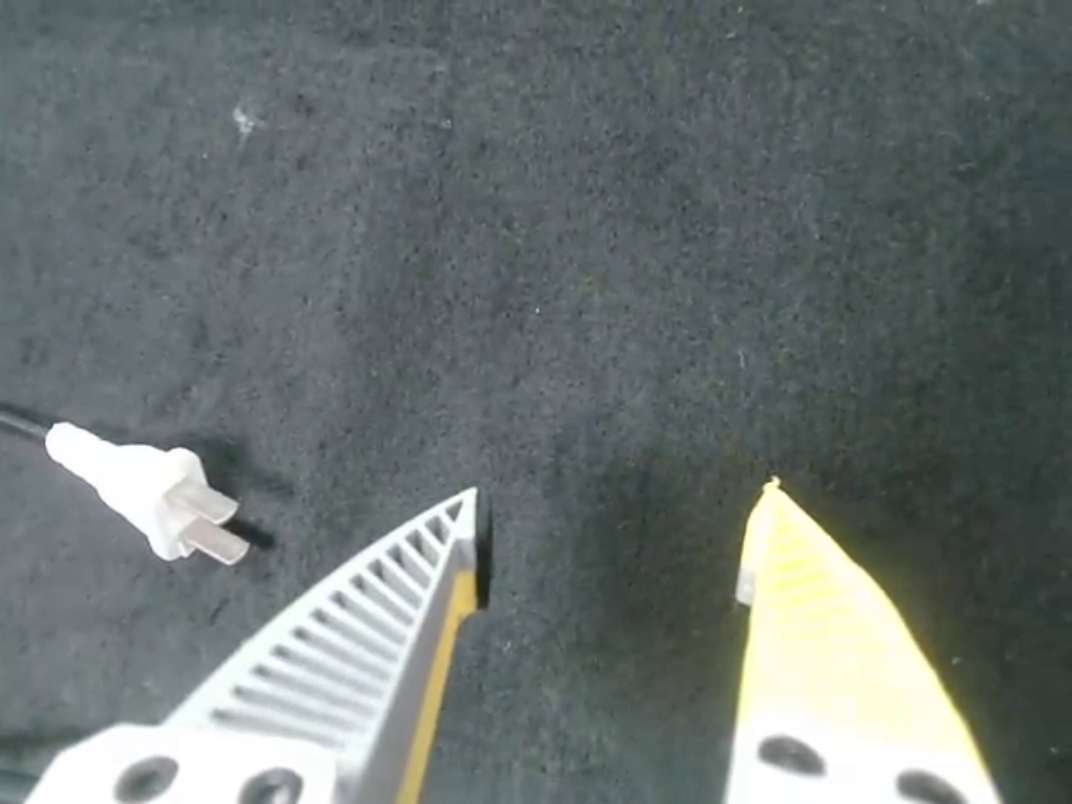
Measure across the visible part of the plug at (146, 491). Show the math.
Real size ≈ 2.0 cm
Edges: (124, 516), (187, 449)
Size in pixels = √((187 − 124)² + (516 − 449)²) = 92 px
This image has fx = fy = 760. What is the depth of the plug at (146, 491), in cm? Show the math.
Depth = focal length × real size ÷ size in pixels = 760 × 2.0 ÷ 92 = 16.5 cm
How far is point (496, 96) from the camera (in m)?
0.175
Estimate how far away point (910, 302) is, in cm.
16.2
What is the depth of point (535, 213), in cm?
17.1
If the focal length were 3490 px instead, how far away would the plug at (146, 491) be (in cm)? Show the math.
Depth = focal length × real size ÷ size in pixels = 3490 × 2.0 ÷ 92 = 75.9 cm
